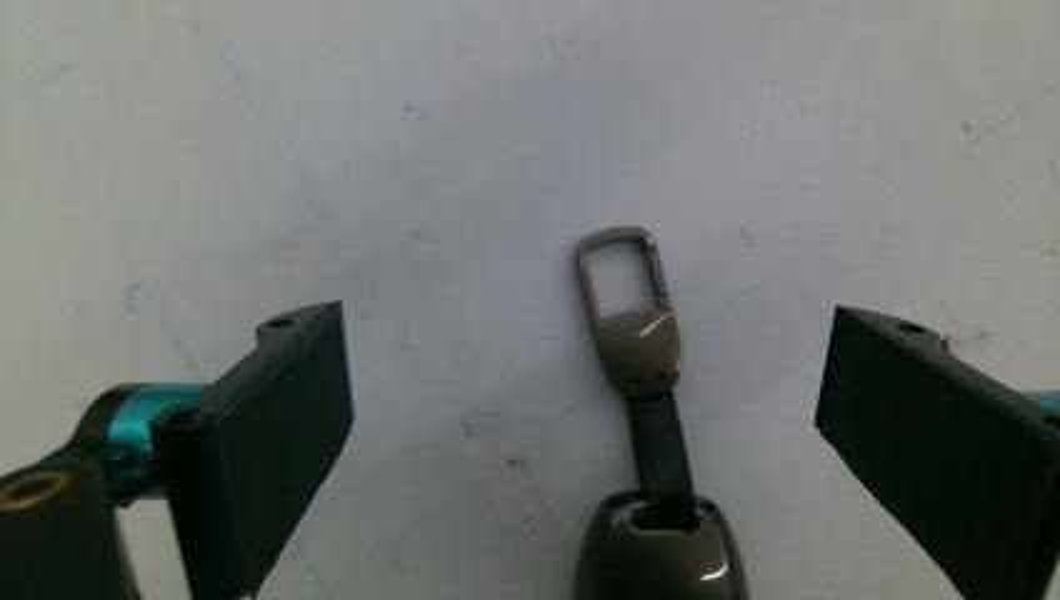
### What is the longest measurement of the metal clip?
0.044 m

### I'm about to grab the metal clip. How wide is it?
0.021 m

### Estimate the true distance between the fob seen at column 656, row 553 and the metal clip seen at column 623, row 266.
0.071 m

### Which is more close to camera, the metal clip or the fob?
the fob

